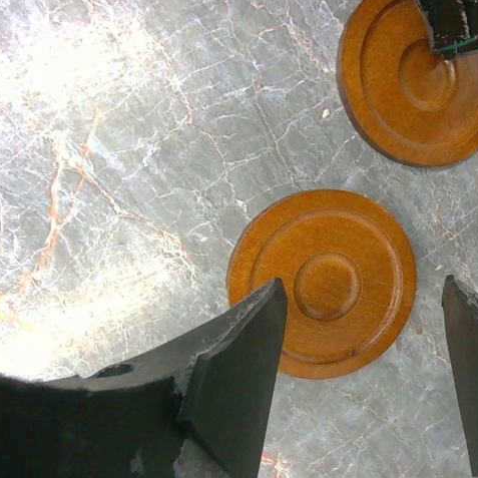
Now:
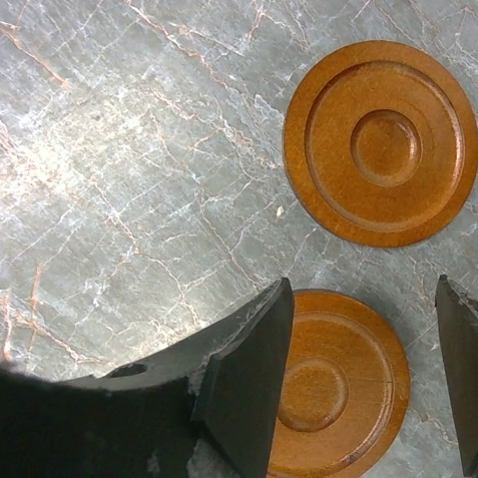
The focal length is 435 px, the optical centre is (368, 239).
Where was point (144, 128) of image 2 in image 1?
[216, 7]
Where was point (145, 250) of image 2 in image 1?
[198, 122]
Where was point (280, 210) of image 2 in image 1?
[325, 113]
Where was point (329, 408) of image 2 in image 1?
[340, 304]
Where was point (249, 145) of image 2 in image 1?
[308, 46]
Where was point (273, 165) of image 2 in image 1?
[326, 69]
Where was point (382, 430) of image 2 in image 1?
[384, 331]
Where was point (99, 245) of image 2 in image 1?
[157, 107]
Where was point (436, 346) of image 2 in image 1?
[440, 267]
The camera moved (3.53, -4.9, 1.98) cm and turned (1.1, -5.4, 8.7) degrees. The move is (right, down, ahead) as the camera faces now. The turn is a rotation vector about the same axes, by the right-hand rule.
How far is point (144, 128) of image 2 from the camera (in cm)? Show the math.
Same point in image 1: (216, 7)
Lens distortion: small
Corrected for the turn = (216, 7) rotated by (-1.1, 5.4, -8.7) degrees = (231, 46)
Parallax in x = 231 - 144 = 87 px
Pixels from centre = 231 - 368 = -137 px
Depth = (focal length × move right - pixels from centre × move ahead) / parallax = (435 × 3.53 - (-137) × 1.98) / 87 = (1535.55 - (-271.26)) / 87 = 1806.81 / 87 = 20.8 cm
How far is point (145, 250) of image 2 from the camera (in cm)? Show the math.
Same point in image 1: (198, 122)
Lens distortion: small
Corrected for the turn = (198, 122) rotated by (-1.1, 5.4, -8.7) degrees = (230, 158)
Parallax in y = 158 - 250 = -92 px
Pixels from centre = 158 - 239 = -81 px
Depth = (focal length × move down - pixels from centre × move ahead) / parallax = (435 × (-4.9) - (-81) × 1.98) / (-92) = (-2131.5 - (-160.38)) / (-92) = -1971.12 / (-92) = 21.4 cm
